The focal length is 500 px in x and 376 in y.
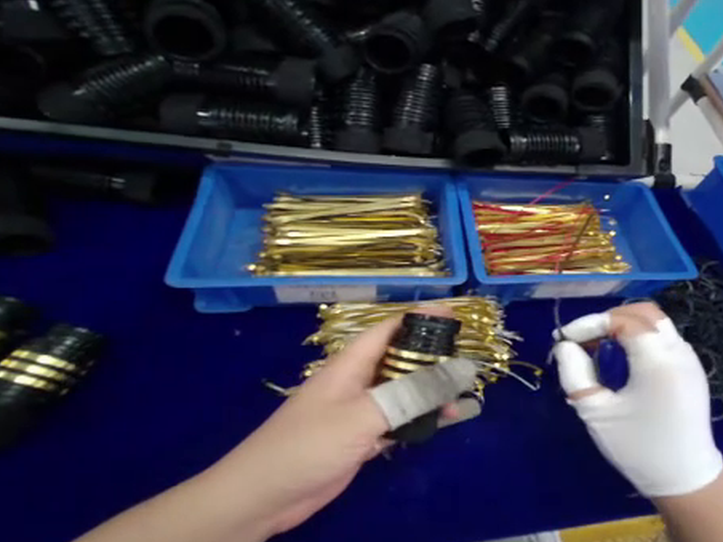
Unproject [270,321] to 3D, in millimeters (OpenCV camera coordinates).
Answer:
(-66, 51, 439)

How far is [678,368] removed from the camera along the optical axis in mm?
244

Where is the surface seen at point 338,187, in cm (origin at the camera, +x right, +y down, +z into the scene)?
(-1.7, -10.1, 46.2)

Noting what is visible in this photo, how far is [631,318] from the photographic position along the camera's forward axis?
10.47 inches

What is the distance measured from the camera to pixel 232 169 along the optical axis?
0.46m

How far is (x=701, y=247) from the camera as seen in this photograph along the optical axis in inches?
18.12

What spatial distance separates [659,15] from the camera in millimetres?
542

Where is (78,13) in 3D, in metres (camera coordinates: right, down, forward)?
(-0.177, -0.225, 0.369)

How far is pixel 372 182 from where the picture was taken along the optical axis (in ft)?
1.49

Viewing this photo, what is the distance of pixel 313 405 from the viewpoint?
0.27 metres

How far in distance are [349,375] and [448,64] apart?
34.8 cm

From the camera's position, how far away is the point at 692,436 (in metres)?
0.25

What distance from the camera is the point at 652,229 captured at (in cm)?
42.3

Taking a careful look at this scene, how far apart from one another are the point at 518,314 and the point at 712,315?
177 millimetres
